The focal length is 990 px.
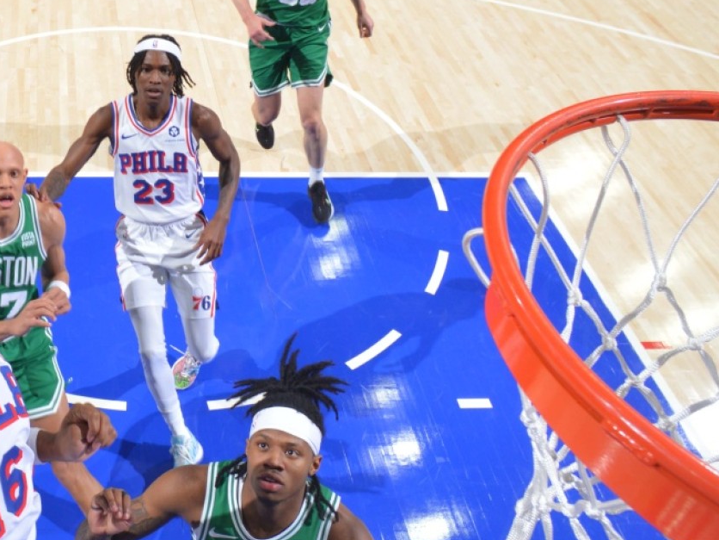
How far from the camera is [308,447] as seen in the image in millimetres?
3138

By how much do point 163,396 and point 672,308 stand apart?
317 centimetres

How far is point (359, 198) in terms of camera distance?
647cm

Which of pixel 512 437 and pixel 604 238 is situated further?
pixel 604 238

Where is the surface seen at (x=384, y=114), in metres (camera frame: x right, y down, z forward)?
(0.18, -1.15, 7.37)

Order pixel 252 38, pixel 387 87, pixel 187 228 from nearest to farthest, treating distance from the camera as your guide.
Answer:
pixel 187 228 < pixel 252 38 < pixel 387 87

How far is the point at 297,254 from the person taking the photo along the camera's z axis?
590cm

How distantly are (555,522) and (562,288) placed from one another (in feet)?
5.45

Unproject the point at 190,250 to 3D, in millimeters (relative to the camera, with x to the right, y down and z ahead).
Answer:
(-775, -89, 4491)

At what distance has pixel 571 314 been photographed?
3480 mm

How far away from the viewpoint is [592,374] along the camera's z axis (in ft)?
8.47

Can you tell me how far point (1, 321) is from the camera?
369cm

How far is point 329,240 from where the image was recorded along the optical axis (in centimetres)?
606

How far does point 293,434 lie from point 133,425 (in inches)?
69.7

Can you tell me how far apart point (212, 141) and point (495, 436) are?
1966mm

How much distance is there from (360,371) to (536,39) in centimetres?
444

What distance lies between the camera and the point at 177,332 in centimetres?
527

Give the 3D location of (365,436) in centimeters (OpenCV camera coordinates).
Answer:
(1, 79, 488)

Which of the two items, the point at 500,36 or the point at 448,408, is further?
the point at 500,36

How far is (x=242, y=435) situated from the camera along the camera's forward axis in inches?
187

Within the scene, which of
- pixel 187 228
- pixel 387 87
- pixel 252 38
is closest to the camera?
pixel 187 228

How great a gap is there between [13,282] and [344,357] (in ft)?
6.30

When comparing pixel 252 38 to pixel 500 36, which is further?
pixel 500 36
